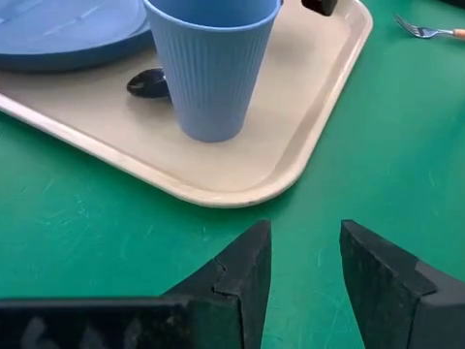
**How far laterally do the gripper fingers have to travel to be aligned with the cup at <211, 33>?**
left by 5 cm

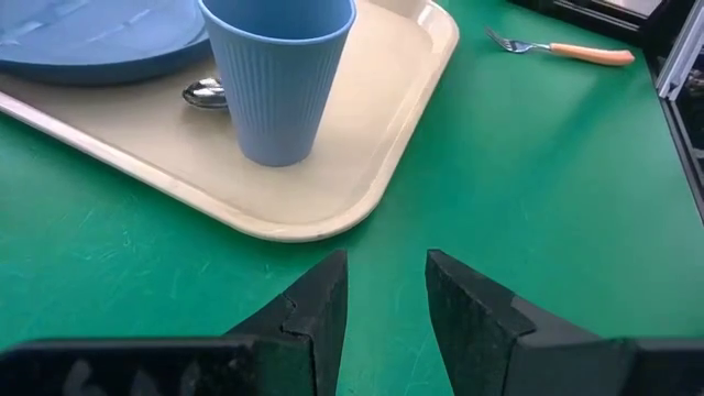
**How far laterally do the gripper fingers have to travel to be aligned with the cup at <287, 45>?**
left by 4 cm

